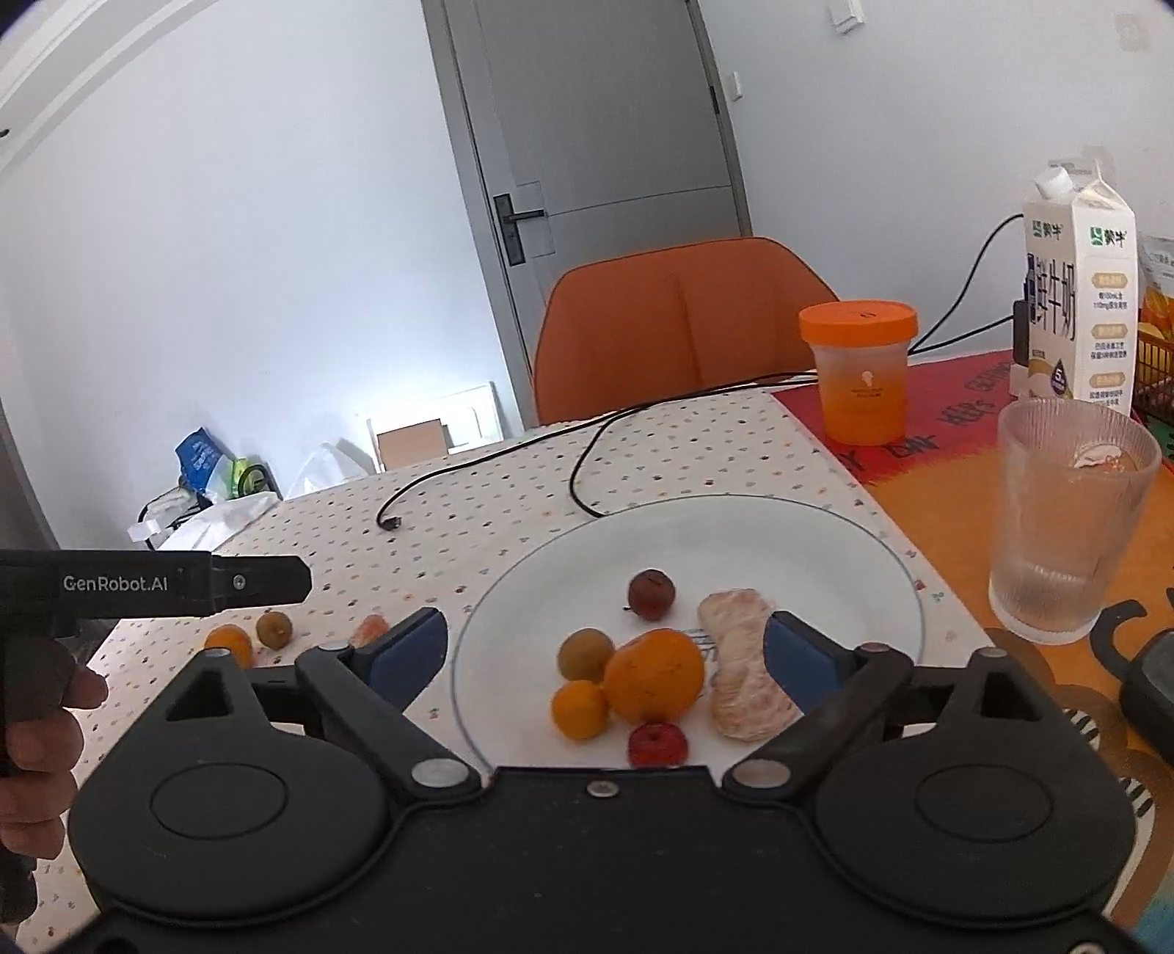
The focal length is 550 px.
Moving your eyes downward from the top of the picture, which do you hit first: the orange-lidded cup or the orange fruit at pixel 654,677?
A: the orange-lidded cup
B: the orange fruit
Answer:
A: the orange-lidded cup
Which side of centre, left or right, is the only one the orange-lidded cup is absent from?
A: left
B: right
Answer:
A: left
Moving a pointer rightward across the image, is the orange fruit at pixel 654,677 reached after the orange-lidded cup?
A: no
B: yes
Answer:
A: no
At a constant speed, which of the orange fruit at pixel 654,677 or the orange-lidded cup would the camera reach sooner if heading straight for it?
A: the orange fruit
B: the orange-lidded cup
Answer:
A: the orange fruit
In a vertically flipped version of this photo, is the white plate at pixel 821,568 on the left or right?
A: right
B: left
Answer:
A: right
